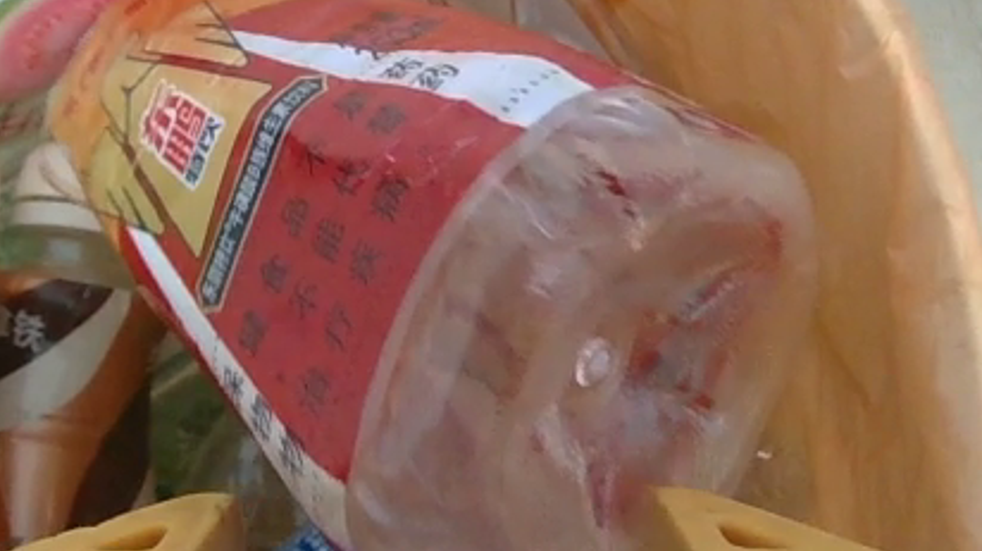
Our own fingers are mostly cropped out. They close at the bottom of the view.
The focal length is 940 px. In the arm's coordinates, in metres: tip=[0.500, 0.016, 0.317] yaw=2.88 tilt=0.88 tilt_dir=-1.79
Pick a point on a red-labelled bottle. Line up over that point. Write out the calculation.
Red-labelled bottle: at (399, 277)
Spot straight below the gripper: (444, 535)
Error right in the picture ≈ -0.003 m
Error up in the picture ≈ 0.021 m
Picture right, in the arm's axes = (cos(yaw), sin(yaw)) = (cos(2.88), sin(2.88)) = (-0.966, 0.259)
Picture up, in the arm's axes = (-sin(yaw), cos(yaw)) = (-0.259, -0.966)
Move = error right × picture right + error up × picture up = -0.003 × (-0.966, 0.259) + 0.021 × (-0.259, -0.966) = (-0.003, -0.021) m
Goal = tip + move = (0.500, 0.016) + (-0.003, -0.021) = (0.497, -0.005) m
Distance to move = √((-0.003)² + (-0.021)²) = 0.021 m
Lined up before the move (within 0.02 m)? 0.021 ≥ 0.02, so no
